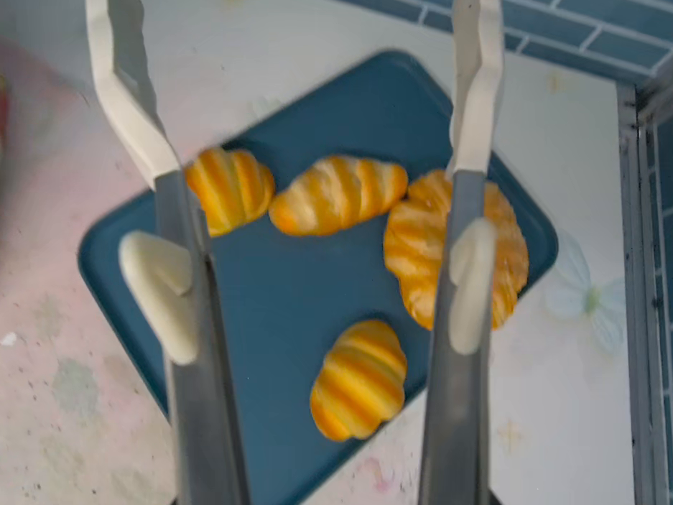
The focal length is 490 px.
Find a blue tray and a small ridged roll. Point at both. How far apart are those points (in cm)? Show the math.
Blue tray: pixel (297, 286), depth ~ 42.8 cm
Small ridged roll: pixel (230, 182), depth ~ 39.9 cm
Gap across the image ~ 9.9 cm
Depth gap = 42.8 - 39.9 = 2.9 cm
Distance = sqrt(gap across the image**2 + depth gap**2) = sqrt(9.9**2 + 2.9**2) = 10.3 cm
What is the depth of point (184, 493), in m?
0.068
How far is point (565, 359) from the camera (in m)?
0.459
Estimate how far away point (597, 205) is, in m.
0.523
